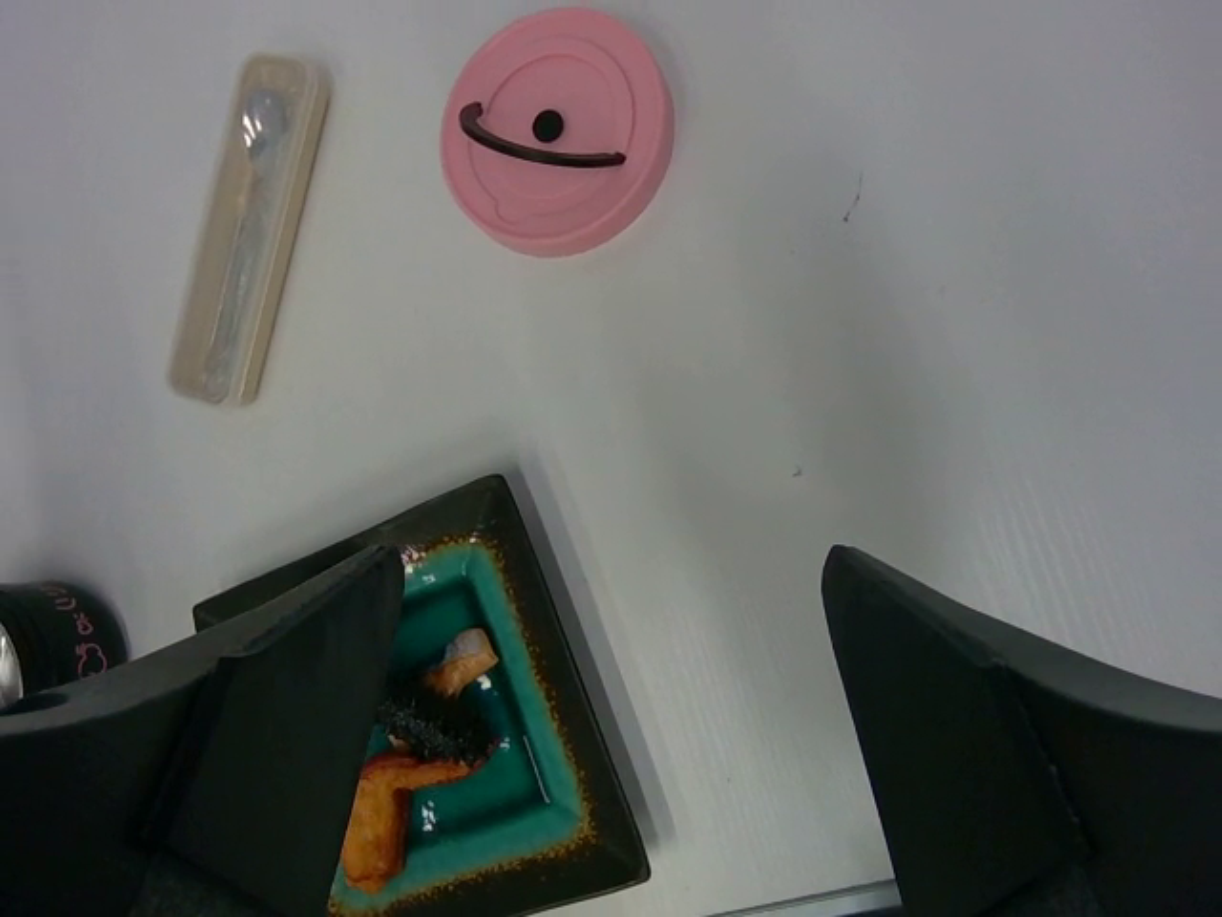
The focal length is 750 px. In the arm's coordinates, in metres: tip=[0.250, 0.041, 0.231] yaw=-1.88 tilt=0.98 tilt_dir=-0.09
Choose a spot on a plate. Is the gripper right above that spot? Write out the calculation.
Plate: pixel (537, 831)
Going straight down, the gripper lands at: (755, 541)
Gap right in the picture ~ -0.107 m
Gap up in the picture ~ -0.141 m
Picture right, in the arm's axes = (cos(yaw), sin(yaw)) = (cos(-1.88), sin(-1.88)) = (-0.304, -0.953)
Picture up, in the arm's axes = (-sin(yaw), cos(yaw)) = (0.953, -0.304)
Move = gap right * picture right + gap up * picture up = -0.107 * (-0.304, -0.953) + (-0.141) * (0.953, -0.304) = (-0.102, 0.145) m
Target = tip + move = (0.250, 0.041) + (-0.102, 0.145) = (0.148, 0.186) m
Distance to move = sqrt((-0.102)**2 + 0.145**2) = 0.177 m
Lined up (within 0.02 m)? 0.177 >= 0.02, so no
